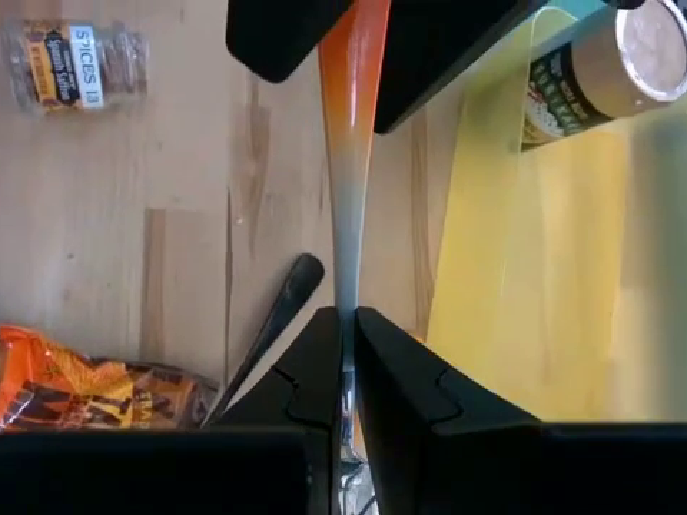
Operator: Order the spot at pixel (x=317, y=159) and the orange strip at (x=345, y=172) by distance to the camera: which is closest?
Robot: orange strip at (x=345, y=172)
